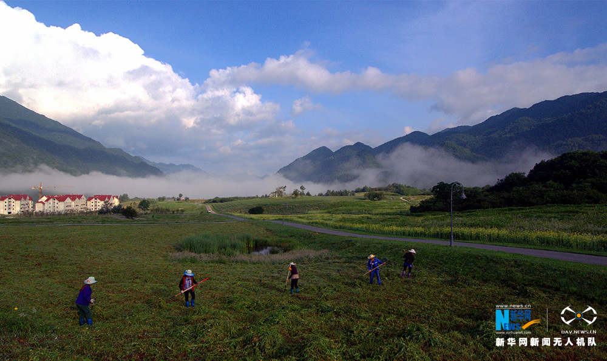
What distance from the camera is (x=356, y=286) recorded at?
1542 cm

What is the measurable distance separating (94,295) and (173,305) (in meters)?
4.33

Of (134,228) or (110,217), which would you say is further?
(110,217)

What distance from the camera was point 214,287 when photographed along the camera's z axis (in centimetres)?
1555

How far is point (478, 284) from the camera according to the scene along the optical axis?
16062 mm

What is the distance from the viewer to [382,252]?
25.9m

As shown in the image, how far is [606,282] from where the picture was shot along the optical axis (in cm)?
1380

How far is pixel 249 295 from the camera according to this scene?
14078 millimetres

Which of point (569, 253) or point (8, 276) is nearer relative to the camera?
point (8, 276)

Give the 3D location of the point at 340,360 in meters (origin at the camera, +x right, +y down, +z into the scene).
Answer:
(0.96, 4.72, 7.63)

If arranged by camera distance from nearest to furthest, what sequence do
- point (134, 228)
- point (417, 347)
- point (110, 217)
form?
point (417, 347), point (134, 228), point (110, 217)

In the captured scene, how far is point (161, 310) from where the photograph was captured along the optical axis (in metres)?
11.9

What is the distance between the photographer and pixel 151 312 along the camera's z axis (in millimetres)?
11586

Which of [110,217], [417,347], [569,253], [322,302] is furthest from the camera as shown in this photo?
[110,217]

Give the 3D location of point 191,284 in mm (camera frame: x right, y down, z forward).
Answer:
(-4744, 4384, 12336)

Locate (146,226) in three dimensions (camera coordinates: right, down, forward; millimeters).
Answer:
(-29030, 8591, 53875)

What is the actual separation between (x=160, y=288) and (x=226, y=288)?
3.33 m

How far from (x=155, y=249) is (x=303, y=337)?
2753cm

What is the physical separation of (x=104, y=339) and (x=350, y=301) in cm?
911

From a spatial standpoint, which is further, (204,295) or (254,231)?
(254,231)

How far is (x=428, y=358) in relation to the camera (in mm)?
7719

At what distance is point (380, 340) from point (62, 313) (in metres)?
11.9

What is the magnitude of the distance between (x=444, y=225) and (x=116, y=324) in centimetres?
4094
